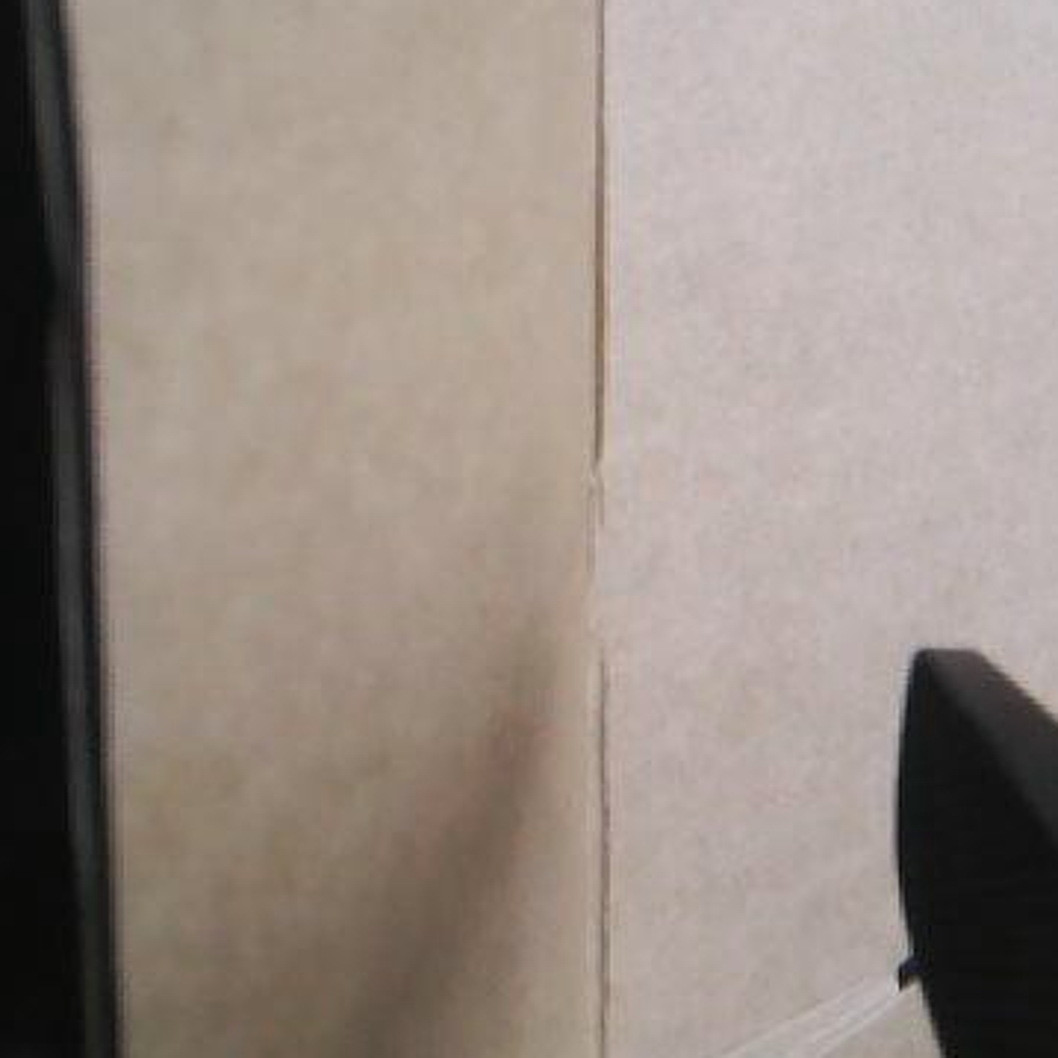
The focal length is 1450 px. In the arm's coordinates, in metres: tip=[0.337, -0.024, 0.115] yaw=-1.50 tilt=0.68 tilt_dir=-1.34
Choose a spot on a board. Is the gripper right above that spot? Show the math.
Board: at (959, 190)
Where the gripper would land: (332, 598)
Gap right in the image ≈ 0.101 m
Gap up in the image ≈ 0.034 m
Image right, in the arm's axes = (cos(yaw), sin(yaw)) = (cos(-1.50), sin(-1.50)) = (0.071, -0.997)
Image up, in the arm's axes = (-sin(yaw), cos(yaw)) = (0.997, 0.071)
Move = gap right * image right + gap up * image up = 0.101 * (0.071, -0.997) + 0.034 * (0.997, 0.071) = (0.041, -0.098) m
Goal = tip + move = (0.337, -0.024) + (0.041, -0.098) = (0.378, -0.122) m
Distance to move = sqrt(0.041^2 + (-0.098)^2) = 0.106 m
Lined up (within 0.02 m)? 0.106 >= 0.02, so no
